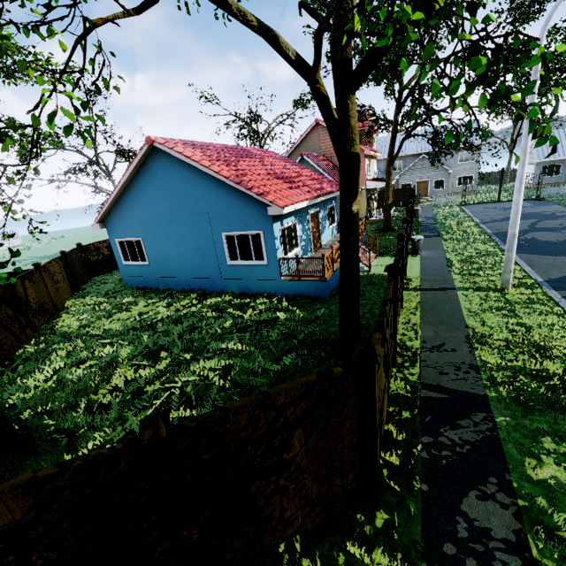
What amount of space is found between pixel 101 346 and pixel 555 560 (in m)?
11.8

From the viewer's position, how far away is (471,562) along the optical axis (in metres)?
3.51

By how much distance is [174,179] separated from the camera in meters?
12.2

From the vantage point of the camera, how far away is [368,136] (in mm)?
26312

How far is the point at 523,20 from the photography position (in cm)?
1708

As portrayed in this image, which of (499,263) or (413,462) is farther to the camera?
(499,263)

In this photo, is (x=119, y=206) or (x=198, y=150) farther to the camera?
(x=119, y=206)

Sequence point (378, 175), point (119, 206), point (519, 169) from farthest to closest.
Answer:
point (378, 175)
point (119, 206)
point (519, 169)

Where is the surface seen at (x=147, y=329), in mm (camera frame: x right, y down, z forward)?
(-4999, 1710, 10422)

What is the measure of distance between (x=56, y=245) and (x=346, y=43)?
56.0m

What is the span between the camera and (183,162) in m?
11.7

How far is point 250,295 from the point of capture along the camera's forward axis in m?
12.4

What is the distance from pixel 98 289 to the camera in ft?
54.0

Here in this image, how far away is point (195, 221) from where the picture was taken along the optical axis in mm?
12547

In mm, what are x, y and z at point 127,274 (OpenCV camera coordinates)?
(-8655, -469, 15781)

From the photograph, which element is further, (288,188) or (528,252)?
(528,252)

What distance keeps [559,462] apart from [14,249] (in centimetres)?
6309

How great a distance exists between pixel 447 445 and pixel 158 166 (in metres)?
13.6

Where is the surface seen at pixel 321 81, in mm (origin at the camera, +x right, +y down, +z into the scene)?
(733, -3832, 5391)

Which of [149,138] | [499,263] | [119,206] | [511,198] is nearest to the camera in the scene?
[149,138]

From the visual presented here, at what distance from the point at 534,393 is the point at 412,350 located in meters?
2.50

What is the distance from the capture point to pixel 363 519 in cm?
400

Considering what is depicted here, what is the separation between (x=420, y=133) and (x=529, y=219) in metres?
27.9
